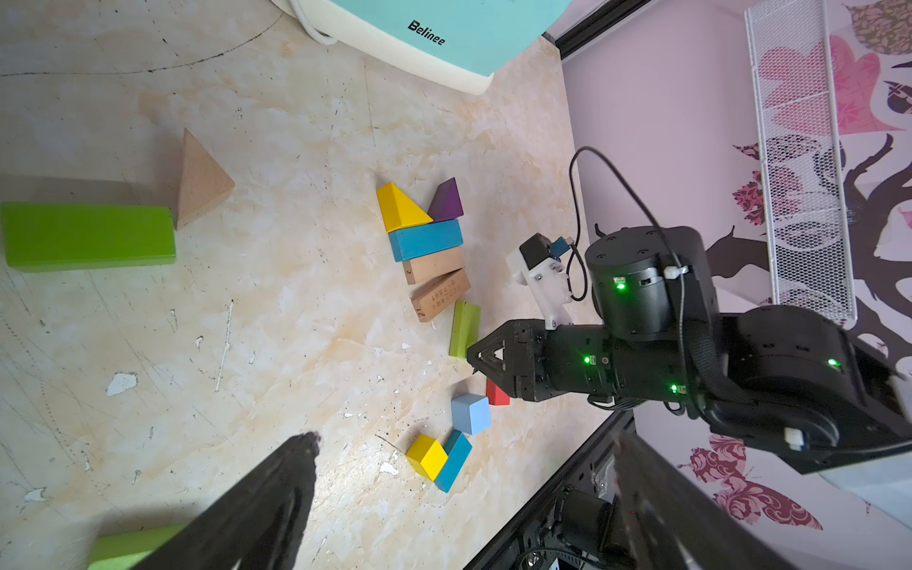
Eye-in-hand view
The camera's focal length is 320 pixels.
- Relative to the claw's center line in the wrist camera, how far up or down is the tan wedge at [200, 179]?
- Up 1.8 inches
- alignment move for the long green bar at [89, 236]?
- Left 7.6 inches, then up 1.1 inches
- For the next grasp on the tan wedge at [200, 179], shift left or shift right?
- Left
